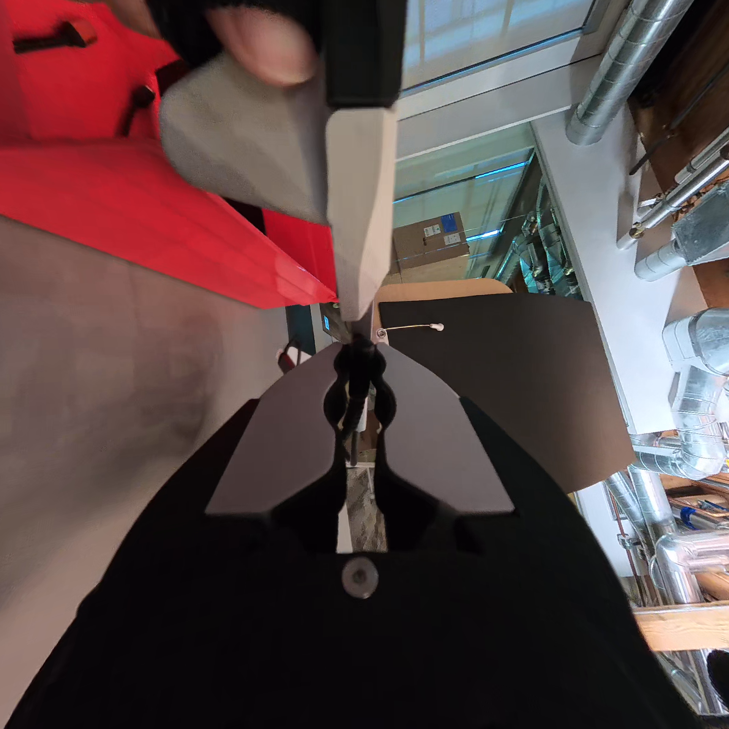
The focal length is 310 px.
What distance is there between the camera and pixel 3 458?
0.131 m

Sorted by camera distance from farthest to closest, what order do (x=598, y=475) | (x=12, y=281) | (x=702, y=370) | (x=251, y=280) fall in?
(x=702, y=370) > (x=598, y=475) > (x=251, y=280) > (x=12, y=281)

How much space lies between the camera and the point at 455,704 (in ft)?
0.126

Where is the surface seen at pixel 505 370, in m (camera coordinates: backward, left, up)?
(-0.432, -0.199, -0.008)

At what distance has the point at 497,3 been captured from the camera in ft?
7.609

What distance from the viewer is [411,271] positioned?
3.219 meters

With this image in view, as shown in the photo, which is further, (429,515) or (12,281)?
(12,281)

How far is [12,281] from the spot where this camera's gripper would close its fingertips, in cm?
17.0

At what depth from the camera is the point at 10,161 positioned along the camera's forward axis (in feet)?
0.363

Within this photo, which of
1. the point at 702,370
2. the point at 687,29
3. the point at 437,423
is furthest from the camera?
the point at 687,29

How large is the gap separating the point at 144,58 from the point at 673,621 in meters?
3.622

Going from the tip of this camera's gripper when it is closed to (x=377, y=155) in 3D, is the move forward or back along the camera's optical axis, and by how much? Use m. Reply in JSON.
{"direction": "back", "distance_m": 0.076}

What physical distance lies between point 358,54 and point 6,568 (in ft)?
0.708

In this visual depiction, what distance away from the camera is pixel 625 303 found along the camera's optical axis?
8.175ft

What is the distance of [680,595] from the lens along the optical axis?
7.587 ft

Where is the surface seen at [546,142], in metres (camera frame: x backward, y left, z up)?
(-2.819, -1.675, 2.049)

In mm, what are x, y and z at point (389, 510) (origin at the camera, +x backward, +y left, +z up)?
(-74, -6, -35)

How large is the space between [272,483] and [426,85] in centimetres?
372.6

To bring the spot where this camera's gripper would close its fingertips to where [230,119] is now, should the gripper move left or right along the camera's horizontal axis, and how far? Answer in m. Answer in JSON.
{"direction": "left", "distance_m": 0.030}

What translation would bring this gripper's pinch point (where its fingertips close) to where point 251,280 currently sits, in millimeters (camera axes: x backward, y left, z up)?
(-121, 97, 67)

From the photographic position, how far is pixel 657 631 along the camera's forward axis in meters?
2.131

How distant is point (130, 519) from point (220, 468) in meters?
0.160

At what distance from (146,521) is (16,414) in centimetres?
13.6

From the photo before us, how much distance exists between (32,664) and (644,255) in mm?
3561

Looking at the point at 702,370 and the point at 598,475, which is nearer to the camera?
the point at 598,475

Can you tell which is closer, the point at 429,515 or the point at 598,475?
the point at 429,515

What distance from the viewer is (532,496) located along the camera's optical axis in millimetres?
67
